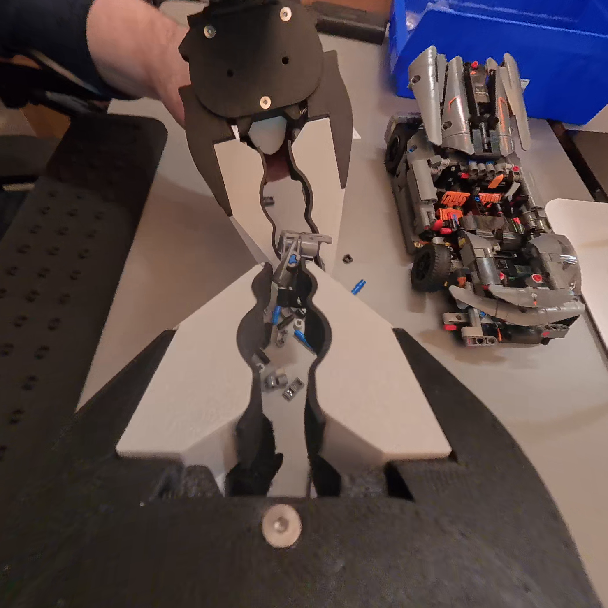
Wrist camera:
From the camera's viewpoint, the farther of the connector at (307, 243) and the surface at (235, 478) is the surface at (235, 478).
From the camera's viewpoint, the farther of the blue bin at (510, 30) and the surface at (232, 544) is the blue bin at (510, 30).
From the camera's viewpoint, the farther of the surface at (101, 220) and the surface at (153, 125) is the surface at (153, 125).
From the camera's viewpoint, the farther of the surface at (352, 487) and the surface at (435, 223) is the surface at (435, 223).
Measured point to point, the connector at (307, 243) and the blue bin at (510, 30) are 42cm apart.
